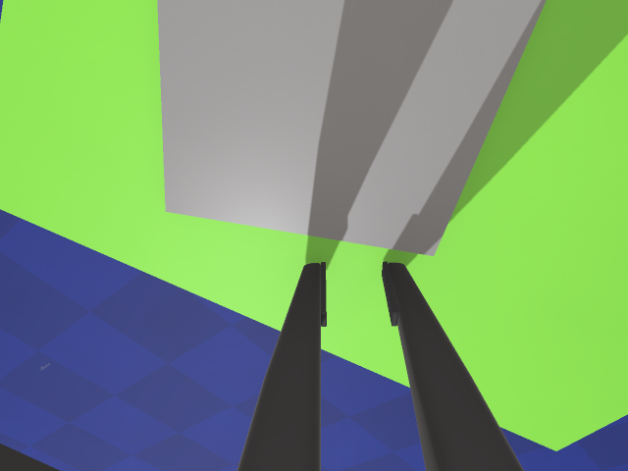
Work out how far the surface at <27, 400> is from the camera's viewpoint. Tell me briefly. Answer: 189mm.
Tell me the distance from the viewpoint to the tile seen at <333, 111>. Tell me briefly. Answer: Close to 105mm.
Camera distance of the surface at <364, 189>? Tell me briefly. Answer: That's 117mm.
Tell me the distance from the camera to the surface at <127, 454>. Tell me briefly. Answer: About 215mm.
